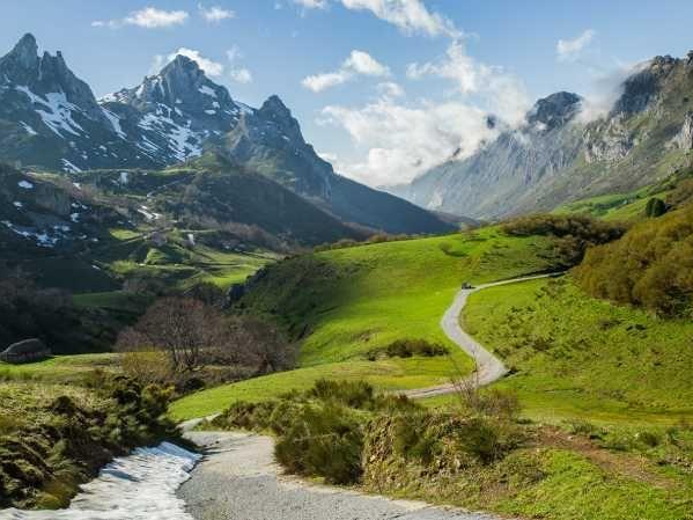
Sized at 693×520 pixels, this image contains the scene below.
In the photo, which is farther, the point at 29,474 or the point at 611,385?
the point at 611,385

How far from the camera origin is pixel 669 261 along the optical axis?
130 feet

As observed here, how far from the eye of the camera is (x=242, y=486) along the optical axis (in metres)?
20.7

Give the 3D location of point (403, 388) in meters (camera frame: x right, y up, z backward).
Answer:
(4.27, -9.71, -46.16)

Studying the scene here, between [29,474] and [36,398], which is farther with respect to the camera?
[36,398]

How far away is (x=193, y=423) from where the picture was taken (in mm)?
42292

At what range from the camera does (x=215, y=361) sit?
7867 centimetres

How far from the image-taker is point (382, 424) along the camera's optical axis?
803 inches

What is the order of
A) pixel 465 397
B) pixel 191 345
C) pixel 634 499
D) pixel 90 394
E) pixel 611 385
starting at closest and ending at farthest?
pixel 634 499 → pixel 465 397 → pixel 90 394 → pixel 611 385 → pixel 191 345

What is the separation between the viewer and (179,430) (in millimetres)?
33445

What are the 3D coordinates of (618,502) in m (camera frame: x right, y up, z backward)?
(5.51, -4.91, -12.47)

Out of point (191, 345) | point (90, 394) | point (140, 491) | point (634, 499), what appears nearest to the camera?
point (634, 499)

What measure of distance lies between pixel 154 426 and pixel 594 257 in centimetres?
3867

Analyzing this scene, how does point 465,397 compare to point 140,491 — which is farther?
point 465,397

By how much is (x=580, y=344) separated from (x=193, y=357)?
48.3 meters

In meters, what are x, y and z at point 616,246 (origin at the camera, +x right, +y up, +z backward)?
(21.68, 1.11, -49.51)

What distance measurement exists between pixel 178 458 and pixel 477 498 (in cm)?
1640

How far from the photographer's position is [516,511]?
44.5 feet

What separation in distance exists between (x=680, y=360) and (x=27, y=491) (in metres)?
33.5

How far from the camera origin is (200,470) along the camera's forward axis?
24665 millimetres

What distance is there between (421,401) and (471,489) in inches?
920

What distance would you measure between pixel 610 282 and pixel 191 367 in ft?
160

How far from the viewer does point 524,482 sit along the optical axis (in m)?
14.9
